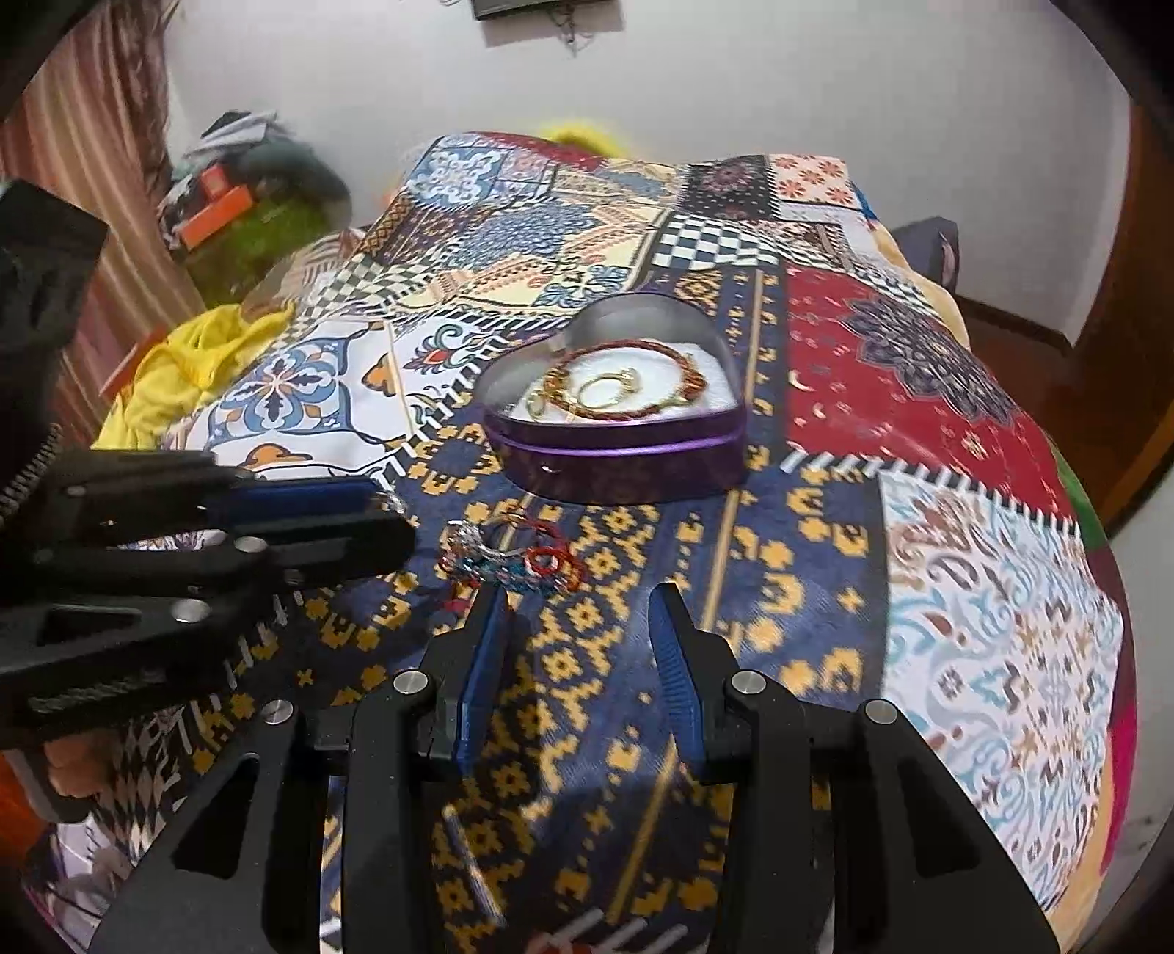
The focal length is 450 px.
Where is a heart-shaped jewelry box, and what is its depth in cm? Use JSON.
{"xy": [687, 455], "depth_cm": 13.6}
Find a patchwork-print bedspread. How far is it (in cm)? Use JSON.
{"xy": [899, 548], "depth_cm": 11.1}
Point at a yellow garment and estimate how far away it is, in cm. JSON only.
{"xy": [210, 349], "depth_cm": 49.6}
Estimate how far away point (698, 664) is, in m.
0.084
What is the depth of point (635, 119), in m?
1.009
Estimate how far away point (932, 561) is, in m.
0.103
